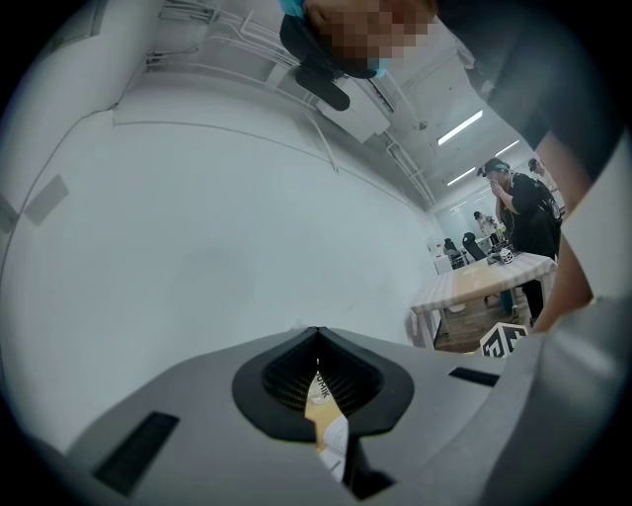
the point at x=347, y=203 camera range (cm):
112.8
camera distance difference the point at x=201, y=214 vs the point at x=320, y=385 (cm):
7.7
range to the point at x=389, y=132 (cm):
185.0
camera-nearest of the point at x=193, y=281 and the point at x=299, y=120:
point at x=193, y=281
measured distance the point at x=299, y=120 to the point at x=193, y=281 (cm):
187.4
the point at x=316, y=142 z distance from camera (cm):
129.6
